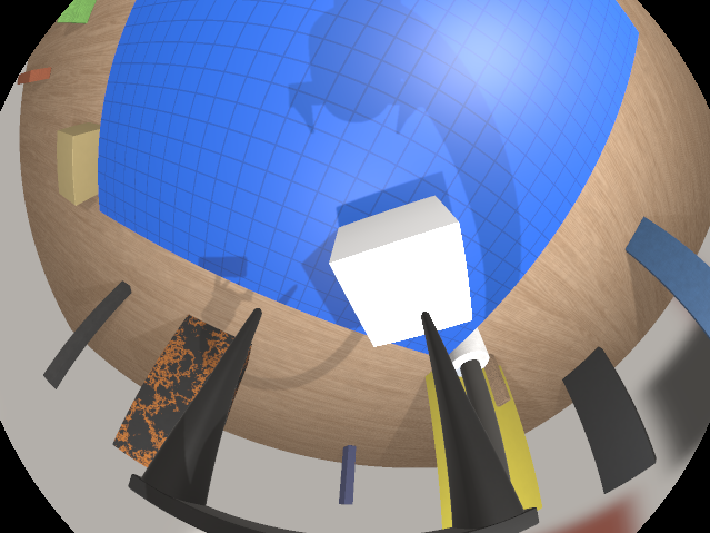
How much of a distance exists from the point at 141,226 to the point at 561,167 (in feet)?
2.283

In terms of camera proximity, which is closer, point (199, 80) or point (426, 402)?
point (199, 80)

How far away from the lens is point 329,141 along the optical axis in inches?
9.89

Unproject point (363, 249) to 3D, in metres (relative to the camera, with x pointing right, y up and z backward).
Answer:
(0.008, 0.016, -0.229)

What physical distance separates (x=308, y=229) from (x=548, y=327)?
1.890 metres

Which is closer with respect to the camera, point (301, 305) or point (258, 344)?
point (301, 305)

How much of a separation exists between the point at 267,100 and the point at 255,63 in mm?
54

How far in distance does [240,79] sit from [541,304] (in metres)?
1.762

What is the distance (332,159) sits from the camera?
26.3 centimetres

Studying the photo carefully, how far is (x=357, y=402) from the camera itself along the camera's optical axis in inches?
74.52

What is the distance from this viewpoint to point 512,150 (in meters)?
0.236

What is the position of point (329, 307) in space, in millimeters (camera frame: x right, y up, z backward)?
(-41, -66, -384)

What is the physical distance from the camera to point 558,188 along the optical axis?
251 mm

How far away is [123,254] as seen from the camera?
1.182m

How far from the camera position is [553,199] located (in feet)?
0.857

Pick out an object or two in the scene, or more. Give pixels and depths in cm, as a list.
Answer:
- box (403,270): 23.3 cm

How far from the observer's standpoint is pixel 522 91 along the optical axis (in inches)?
7.54
